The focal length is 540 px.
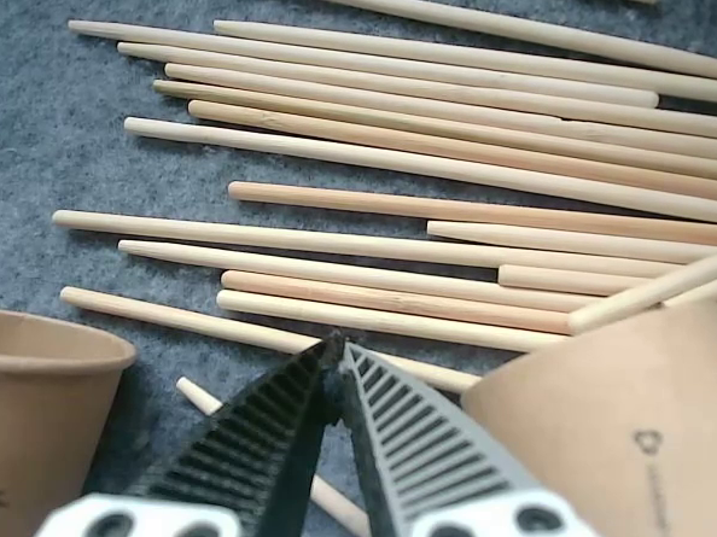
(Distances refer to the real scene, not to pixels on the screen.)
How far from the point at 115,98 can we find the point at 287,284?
3.71 inches

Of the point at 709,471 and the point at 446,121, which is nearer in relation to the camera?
the point at 709,471

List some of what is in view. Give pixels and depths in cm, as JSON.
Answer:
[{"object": "printed cup", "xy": [29, 425], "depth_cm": 11.5}, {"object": "plain-sided cup", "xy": [621, 425], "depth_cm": 8.4}]

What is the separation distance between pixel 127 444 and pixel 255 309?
0.179ft

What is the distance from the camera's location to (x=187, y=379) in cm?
15.7

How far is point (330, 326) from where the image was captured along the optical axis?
0.155m

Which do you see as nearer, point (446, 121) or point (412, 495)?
point (412, 495)

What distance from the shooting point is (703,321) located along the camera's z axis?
9.2 centimetres

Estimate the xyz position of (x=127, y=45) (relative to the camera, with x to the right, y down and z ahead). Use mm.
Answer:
(-79, -76, 186)

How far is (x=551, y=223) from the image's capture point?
148mm

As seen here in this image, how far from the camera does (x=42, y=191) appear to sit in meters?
0.183

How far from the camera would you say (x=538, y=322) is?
142mm

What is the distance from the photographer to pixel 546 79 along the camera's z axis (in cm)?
15.6

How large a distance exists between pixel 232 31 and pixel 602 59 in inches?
4.54

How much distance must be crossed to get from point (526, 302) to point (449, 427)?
2.37 inches

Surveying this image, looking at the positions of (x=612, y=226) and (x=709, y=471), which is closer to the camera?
(x=709, y=471)

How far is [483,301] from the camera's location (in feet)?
0.482

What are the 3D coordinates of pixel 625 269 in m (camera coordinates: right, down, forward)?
(0.069, 0.000, 0.142)
